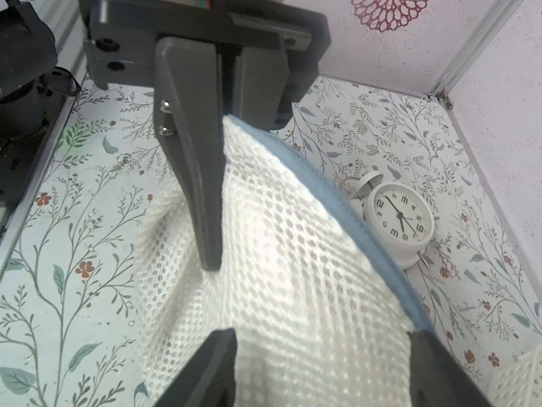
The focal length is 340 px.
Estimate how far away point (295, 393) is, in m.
0.099
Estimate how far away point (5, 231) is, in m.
0.354
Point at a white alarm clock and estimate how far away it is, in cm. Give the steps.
Location: (397, 215)
Edges: (367, 175), (423, 248)
Size in the image = √((423 − 367)² + (248 − 175)²) = 92 px
Real size ≈ 12.6 cm
Depth = focal length × real size / size in the image = 340 × 12.6 / 92 = 46.6 cm
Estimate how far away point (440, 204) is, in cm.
61.1
